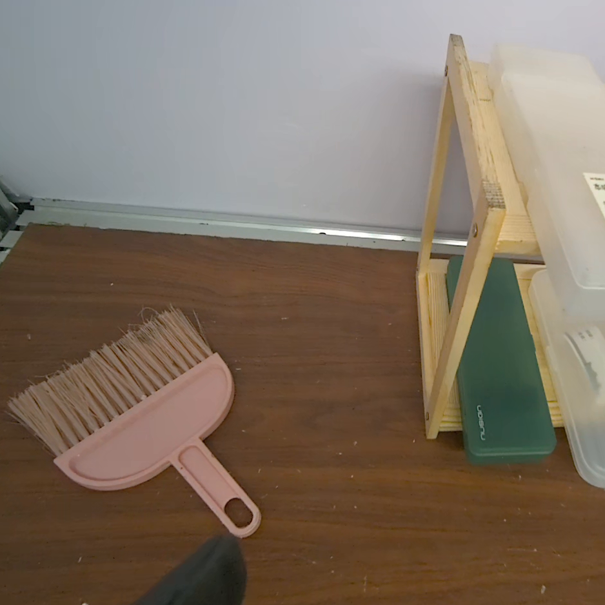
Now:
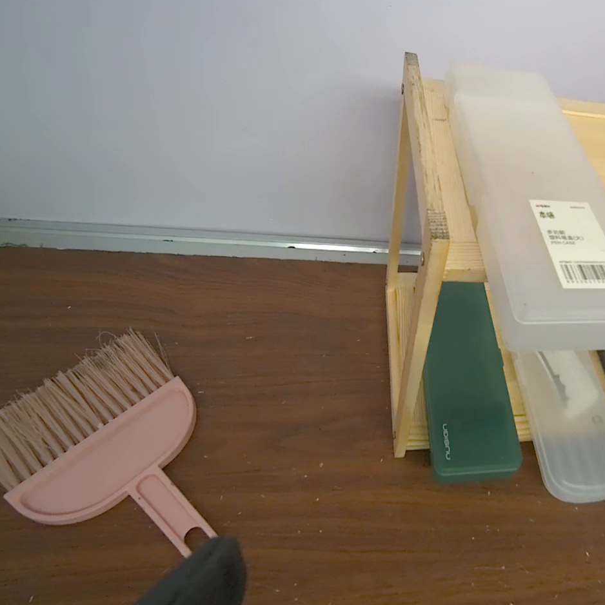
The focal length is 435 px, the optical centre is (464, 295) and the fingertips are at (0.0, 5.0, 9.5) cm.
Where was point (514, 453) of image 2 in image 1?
[547, 437]
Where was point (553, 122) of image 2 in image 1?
[601, 102]
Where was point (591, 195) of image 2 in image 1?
out of view
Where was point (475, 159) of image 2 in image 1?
[526, 134]
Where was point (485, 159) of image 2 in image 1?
[537, 134]
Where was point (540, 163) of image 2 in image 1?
[591, 139]
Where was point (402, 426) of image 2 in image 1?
[436, 407]
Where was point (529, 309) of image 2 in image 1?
[590, 274]
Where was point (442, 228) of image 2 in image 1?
[498, 198]
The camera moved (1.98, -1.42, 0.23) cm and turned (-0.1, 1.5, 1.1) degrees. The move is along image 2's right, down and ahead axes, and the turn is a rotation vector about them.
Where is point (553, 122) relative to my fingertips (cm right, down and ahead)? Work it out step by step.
Match in image 1: (601, 102)
Lens distortion: small
Without the rotation = (601, 102) rotated by (0.1, -1.5, -1.1) degrees = (585, 100)
Shift in x = 585 - 553 = 32 px
Pixels from centre = 585 - 464 = 121 px
Depth = (focal length · move right - pixels from centre · move ahead) / shift = (435 · 1.98 - 121 · 0.23) / 32 = (861.3 - 27.83) / 32 = 833.47 / 32 = 26.0 cm
Right of the camera ≈ 5.3 cm
Down from the camera ≈ -9.7 cm
Offset = (right, down, depth) - fingertips = (5.3, -9.7, 26.0) - (0.0, 5.0, 9.5) = (5.3, -14.7, 16.5) cm
Between the fingers? no
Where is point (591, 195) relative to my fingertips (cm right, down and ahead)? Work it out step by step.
Match in image 1: out of view, so can't triangulate
Depth by eye ≈ 22.2 cm
Right of the camera ≈ 6.5 cm
Down from the camera ≈ -4.8 cm
Offset = (right, down, depth) - fingertips = (6.5, -4.8, 22.2) - (0.0, 5.0, 9.5) = (6.5, -9.8, 12.7) cm
Between the fingers? no
